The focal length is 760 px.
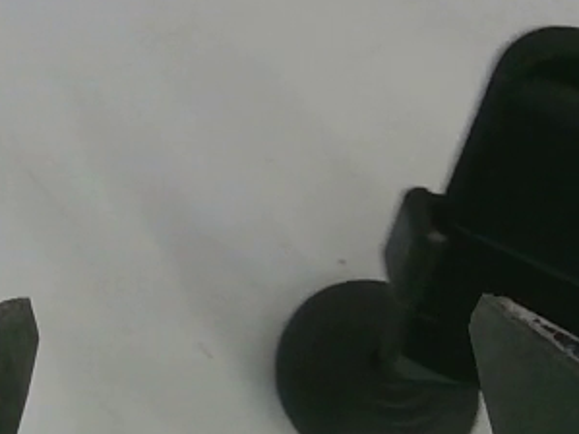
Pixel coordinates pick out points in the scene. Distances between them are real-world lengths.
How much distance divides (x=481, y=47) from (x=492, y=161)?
0.42 metres

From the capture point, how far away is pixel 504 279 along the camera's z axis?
0.26 meters

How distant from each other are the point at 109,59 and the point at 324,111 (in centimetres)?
15.4

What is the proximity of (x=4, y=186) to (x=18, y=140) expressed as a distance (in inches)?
1.45

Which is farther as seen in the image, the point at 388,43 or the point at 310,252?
the point at 388,43

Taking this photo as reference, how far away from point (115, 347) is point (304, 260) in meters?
0.13

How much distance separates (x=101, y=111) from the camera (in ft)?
1.60

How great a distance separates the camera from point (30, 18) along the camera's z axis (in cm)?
52.4

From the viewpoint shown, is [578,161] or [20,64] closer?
[578,161]

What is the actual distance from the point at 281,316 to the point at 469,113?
240 millimetres

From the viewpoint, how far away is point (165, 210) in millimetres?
454

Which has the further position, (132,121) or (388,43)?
(388,43)

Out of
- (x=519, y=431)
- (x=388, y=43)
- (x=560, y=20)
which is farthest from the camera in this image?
(x=560, y=20)

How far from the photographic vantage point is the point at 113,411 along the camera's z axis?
372 mm

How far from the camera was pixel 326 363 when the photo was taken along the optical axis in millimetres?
399

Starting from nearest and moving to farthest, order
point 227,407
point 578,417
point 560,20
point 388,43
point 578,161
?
point 578,417
point 578,161
point 227,407
point 388,43
point 560,20

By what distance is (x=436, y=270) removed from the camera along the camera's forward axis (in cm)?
26.1

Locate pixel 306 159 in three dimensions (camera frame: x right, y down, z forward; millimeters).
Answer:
(11, -38, 506)

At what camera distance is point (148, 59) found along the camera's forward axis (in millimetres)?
528

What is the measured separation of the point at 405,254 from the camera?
10.47 inches

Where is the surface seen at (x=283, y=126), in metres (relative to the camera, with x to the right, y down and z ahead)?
(-0.005, -0.062, 0.519)

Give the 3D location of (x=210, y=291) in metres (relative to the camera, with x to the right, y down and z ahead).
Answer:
(-0.045, 0.042, 0.427)

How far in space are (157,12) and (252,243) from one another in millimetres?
213
